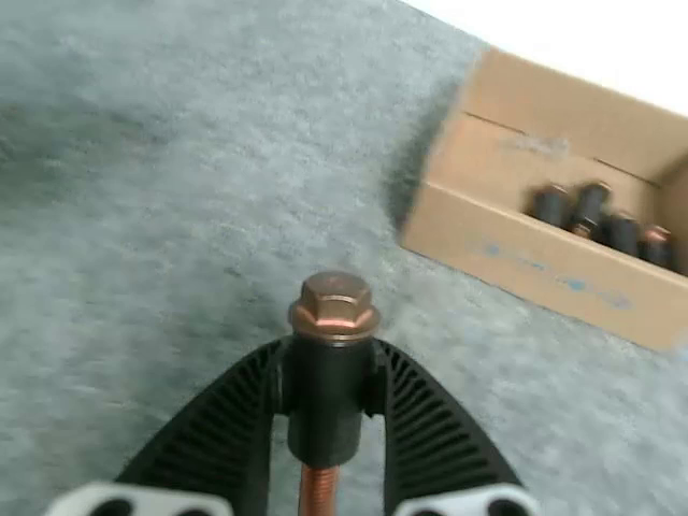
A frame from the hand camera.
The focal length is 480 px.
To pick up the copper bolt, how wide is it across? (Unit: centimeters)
1.9 cm
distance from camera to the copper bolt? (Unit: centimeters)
10.7 cm
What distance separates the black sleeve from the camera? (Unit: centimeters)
11.3 cm
